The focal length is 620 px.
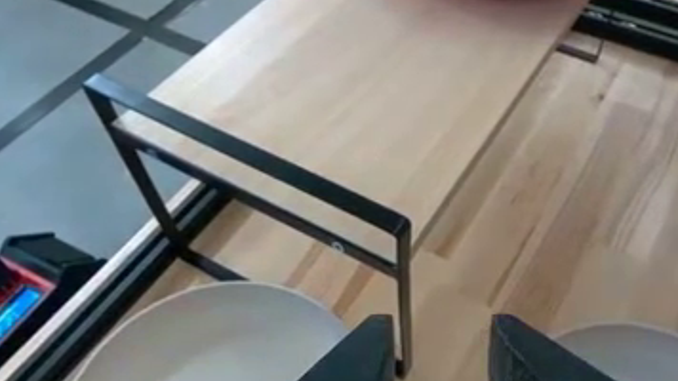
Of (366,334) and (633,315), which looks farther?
(633,315)

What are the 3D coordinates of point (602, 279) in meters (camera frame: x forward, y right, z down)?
(0.451, 0.201, 0.067)

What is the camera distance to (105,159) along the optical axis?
1829 mm

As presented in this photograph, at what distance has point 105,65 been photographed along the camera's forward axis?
6.971 ft

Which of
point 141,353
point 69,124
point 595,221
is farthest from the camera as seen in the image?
point 69,124

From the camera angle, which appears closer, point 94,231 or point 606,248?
point 606,248

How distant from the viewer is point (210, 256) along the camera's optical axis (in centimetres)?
49.3

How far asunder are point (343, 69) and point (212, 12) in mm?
2024

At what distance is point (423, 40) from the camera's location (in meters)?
0.412

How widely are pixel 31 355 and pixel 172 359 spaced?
9.3 cm

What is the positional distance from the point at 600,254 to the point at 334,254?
0.209 meters

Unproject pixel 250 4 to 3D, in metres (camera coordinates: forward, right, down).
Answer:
(2.301, -0.311, -0.662)

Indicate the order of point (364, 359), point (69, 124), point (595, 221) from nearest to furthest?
point (364, 359)
point (595, 221)
point (69, 124)

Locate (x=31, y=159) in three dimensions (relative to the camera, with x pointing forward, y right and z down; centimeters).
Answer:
(185.3, -87.7, -8.6)

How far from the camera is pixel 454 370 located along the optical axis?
1.356ft

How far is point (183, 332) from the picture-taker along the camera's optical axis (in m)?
0.431

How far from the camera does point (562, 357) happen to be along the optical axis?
0.272ft

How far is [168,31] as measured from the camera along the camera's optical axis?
2228 millimetres

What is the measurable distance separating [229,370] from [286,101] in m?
0.188

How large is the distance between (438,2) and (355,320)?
234mm

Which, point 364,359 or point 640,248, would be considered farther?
point 640,248

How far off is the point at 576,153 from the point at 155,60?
1823 millimetres

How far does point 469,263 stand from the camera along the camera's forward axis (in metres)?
0.470
